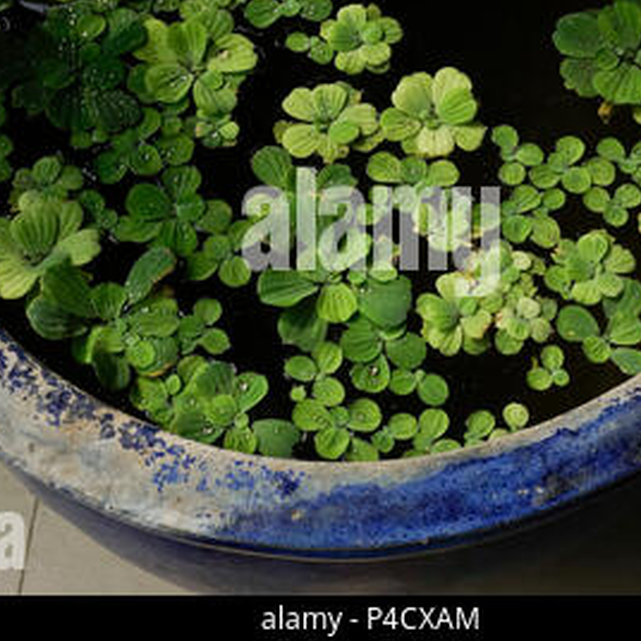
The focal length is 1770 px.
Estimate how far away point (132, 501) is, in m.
0.92
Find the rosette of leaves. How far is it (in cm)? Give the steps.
Position in the image: (125, 321)
Opposite edges: (27, 309), (226, 336)
Apparent size = √((226 - 27)² + (336 - 309)²) = 201 px
Actual size ≈ 11.7 cm
Depth = focal length · actual size / apparent size = 1770 · 11.7 / 201 = 103.0 cm
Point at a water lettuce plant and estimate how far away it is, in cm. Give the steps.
Position in the image: (434, 116)
Opposite edges: (381, 118), (477, 111)
Apparent size = √((477 - 381)² + (118 - 111)²) = 96 px
Actual size ≈ 5.9 cm
Depth = focal length · actual size / apparent size = 1770 · 5.9 / 96 = 108.8 cm
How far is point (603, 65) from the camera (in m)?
1.10
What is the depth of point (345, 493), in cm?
92.5
